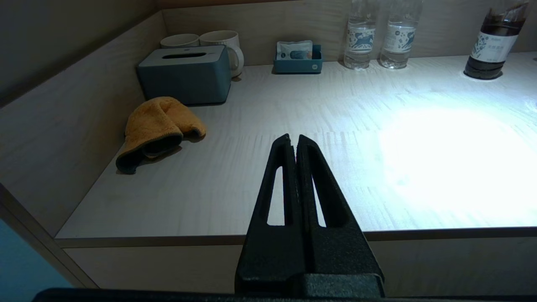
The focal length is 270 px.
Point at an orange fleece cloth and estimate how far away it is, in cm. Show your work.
Location: (162, 120)
Edges: (139, 105), (164, 153)
Apparent span = sqrt((164 - 139)^2 + (153 - 105)^2) = 54 px
Physical span ≈ 9.4 cm
Distance = focal length * physical span / apparent span = 270 * 9.4 / 54 = 47.0 cm
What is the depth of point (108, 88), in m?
0.438
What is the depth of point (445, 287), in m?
0.385
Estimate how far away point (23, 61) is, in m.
0.311
